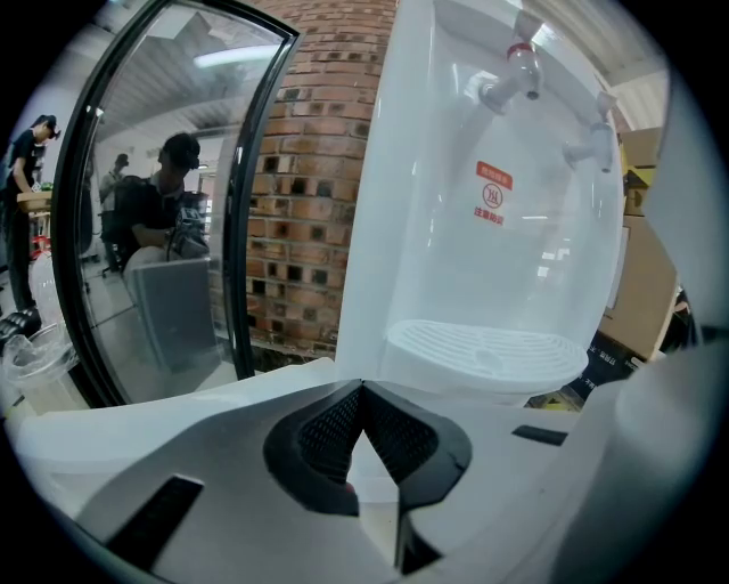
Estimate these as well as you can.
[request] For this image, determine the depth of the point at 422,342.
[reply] Somewhere near 11.1 centimeters.
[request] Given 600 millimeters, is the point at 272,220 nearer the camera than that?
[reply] Yes.
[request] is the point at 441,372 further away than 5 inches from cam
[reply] No.
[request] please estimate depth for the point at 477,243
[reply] Maybe 12.0 centimeters.
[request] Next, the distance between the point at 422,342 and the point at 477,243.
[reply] Somewhere around 8.9 centimeters.
